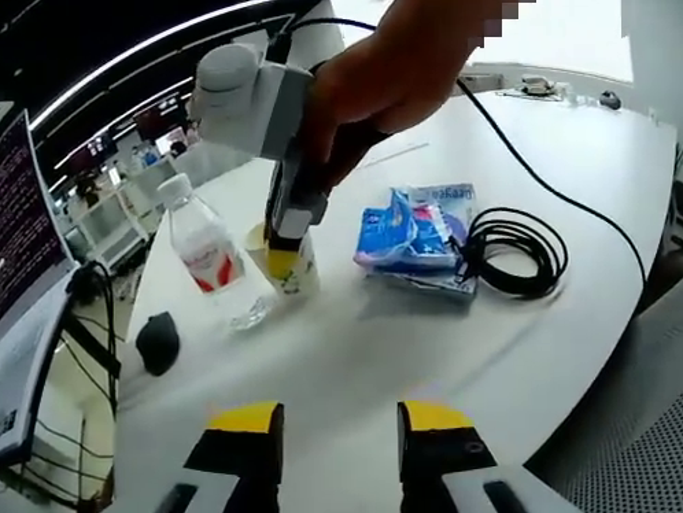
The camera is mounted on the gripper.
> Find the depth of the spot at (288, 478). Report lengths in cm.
Estimated at 16.0cm.
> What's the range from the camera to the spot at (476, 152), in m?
The depth is 0.547m.
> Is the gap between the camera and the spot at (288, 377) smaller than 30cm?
yep
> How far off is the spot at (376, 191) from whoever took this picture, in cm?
49.8cm from the camera.
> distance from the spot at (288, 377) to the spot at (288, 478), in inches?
Roughly 3.6in.
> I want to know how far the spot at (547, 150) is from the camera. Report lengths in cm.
Estimated at 49.6cm.
